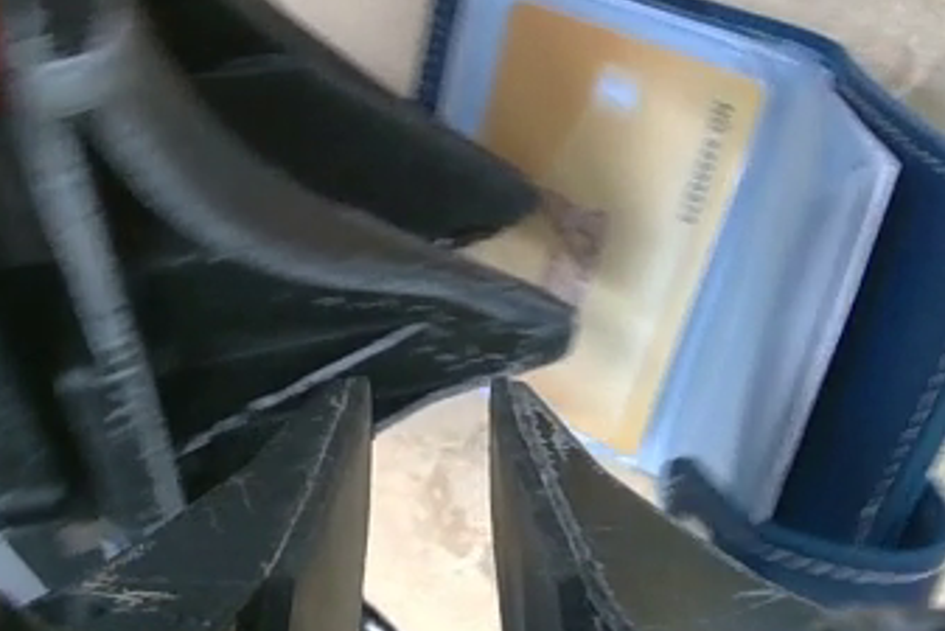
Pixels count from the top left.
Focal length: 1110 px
- The gold credit card at (632, 133) sideways from the fingers: how far? Answer in a sentence.
- The lateral shift required before the jaws line up with the gold credit card at (632, 133) is 41 mm to the right.
- Give me the depth of the gold credit card at (632, 133). Answer in a sentence.
- The gold credit card at (632, 133) appears at a camera distance of 223 mm.
